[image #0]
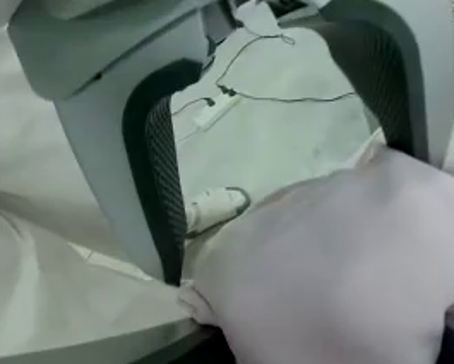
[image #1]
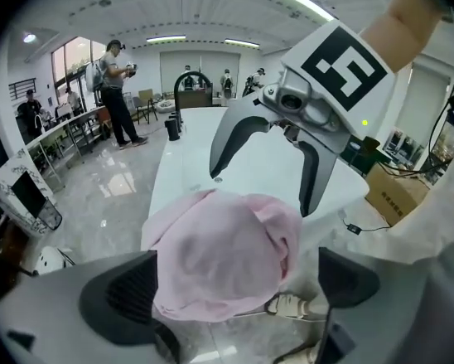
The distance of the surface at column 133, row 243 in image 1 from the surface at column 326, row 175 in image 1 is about 104 cm.
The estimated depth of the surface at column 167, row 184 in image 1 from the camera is 30 cm.
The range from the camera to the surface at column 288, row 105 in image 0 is 101 cm.
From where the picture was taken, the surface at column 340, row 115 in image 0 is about 87 cm away.
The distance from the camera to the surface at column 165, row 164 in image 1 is 36 cm.
